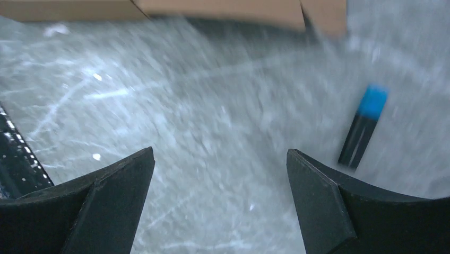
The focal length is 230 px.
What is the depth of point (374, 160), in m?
0.29
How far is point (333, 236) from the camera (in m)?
0.08
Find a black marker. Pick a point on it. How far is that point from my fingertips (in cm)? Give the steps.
Where the fingertips would meet: pixel (220, 154), depth: about 14.9 cm
Black marker: pixel (374, 100), depth: about 27.7 cm
Forward = object depth - fingertip depth = 27.7 - 14.9 = 12.8 cm
Right of the fingertips: about 18.1 cm
Down from the fingertips: about -5.0 cm
Straight-line distance = sqrt(forward^2 + right^2 + down^2) = sqrt(12.8^2 + 18.1^2 + (-5.0)^2) = 22.7 cm
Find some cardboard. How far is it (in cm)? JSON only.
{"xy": [277, 12], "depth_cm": 22.0}
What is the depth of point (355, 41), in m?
0.29
